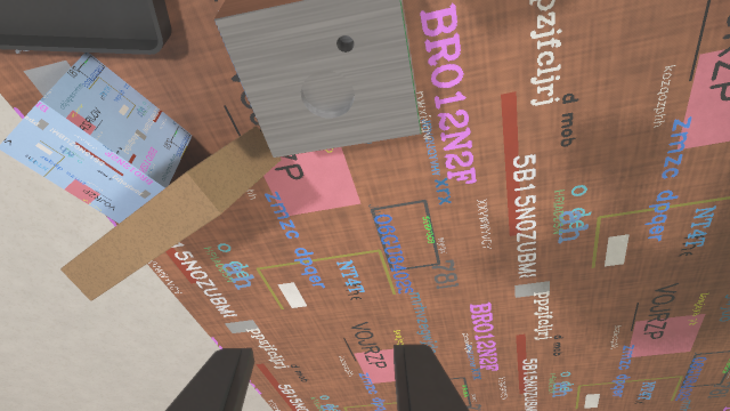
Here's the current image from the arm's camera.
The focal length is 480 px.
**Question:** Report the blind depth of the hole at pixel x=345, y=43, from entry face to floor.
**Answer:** 0.9cm

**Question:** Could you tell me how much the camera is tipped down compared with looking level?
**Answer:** 46°

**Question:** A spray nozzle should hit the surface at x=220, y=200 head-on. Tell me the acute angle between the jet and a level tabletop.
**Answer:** 0°

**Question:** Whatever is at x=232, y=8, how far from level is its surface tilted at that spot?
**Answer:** 90°

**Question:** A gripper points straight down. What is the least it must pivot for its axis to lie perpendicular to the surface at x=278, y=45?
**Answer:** 0°

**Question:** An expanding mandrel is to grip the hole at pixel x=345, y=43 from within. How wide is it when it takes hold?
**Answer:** 0.8cm

